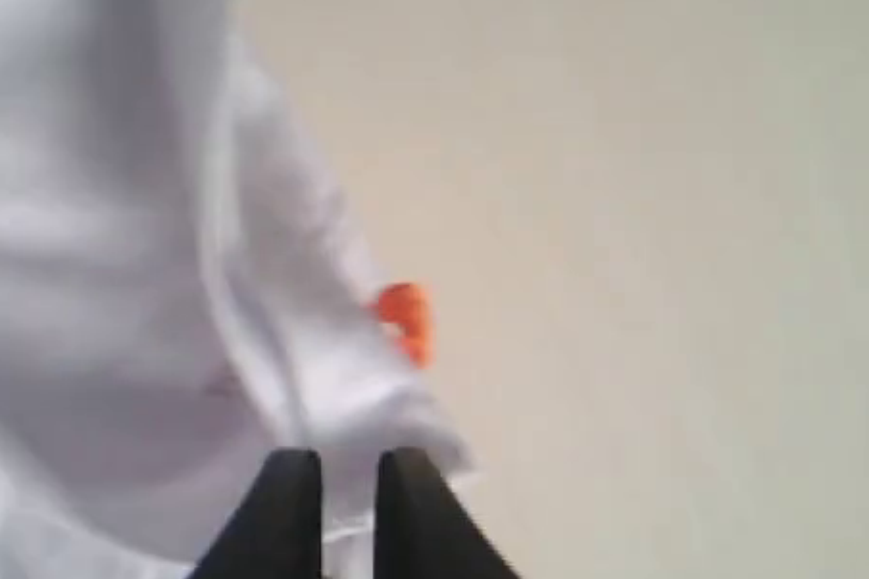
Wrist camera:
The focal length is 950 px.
Expressed in the hand's own frame, the displacement to the white cloth at 85,249 is 5 cm left, 1 cm up and 7 cm forward.
